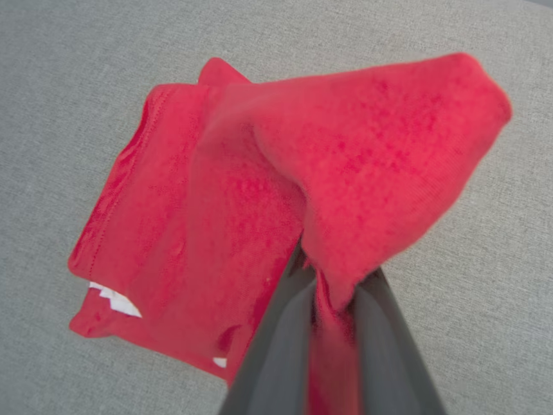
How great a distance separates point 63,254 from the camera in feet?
0.775

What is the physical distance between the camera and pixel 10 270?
242 millimetres

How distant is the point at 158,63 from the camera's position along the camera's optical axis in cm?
26.2

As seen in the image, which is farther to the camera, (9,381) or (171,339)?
(9,381)

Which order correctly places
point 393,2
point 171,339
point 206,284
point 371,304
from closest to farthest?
point 371,304
point 206,284
point 171,339
point 393,2

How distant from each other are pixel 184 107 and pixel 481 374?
24.6cm

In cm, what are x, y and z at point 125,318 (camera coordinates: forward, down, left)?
(20.3, 6.6, 8.9)

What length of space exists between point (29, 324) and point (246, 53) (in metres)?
0.249

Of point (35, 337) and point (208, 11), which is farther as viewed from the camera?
point (208, 11)

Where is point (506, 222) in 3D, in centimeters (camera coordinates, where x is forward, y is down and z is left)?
(19.4, 1.0, -15.5)

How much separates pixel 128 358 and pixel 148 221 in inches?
3.66

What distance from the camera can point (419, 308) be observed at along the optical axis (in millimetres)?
189

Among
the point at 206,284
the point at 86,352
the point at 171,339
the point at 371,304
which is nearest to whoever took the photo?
the point at 371,304

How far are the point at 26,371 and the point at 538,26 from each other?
483 mm

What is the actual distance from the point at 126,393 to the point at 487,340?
229 mm

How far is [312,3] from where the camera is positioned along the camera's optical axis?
26.8 centimetres

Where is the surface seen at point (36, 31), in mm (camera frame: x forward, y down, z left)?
(292, -154, 210)

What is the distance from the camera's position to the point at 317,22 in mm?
259

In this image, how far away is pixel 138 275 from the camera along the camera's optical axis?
0.630 feet

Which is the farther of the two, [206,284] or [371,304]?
[206,284]

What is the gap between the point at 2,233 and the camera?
24.9 cm

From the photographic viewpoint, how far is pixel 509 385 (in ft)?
0.568

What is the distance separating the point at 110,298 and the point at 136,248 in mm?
37
